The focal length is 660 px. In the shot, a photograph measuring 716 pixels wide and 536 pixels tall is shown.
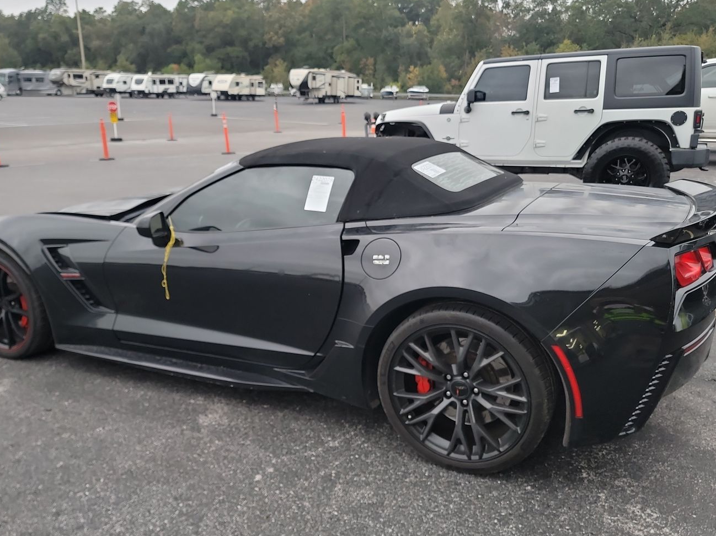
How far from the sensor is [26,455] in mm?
3011

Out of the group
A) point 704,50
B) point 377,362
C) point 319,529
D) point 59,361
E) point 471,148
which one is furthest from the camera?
point 704,50

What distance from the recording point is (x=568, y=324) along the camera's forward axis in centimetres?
249

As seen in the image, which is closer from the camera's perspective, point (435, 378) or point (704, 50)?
point (435, 378)

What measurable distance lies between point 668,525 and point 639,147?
7331mm

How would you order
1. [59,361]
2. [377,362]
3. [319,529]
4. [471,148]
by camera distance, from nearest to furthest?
[319,529], [377,362], [59,361], [471,148]

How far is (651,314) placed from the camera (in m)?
2.46

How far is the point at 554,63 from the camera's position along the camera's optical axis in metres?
9.54

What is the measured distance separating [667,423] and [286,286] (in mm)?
1986

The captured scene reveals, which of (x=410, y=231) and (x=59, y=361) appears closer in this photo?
(x=410, y=231)

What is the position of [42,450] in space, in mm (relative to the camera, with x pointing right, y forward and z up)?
(-1495, 3053, -865)

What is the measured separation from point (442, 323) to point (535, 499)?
2.64 feet

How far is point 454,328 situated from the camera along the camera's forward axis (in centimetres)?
270

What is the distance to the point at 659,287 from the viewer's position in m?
2.45

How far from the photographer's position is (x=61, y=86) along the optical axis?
72110 mm

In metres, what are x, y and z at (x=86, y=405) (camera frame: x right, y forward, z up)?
(-1.47, 3.50, -0.74)

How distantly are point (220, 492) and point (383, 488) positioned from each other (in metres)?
0.69

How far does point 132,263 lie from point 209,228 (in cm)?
49

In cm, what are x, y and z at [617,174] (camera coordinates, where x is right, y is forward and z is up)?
(356, 914, 129)

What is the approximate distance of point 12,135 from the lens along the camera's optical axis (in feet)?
74.2

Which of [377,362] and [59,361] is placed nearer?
[377,362]

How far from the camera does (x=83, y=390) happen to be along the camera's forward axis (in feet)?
12.0

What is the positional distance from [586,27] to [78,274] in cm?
8193
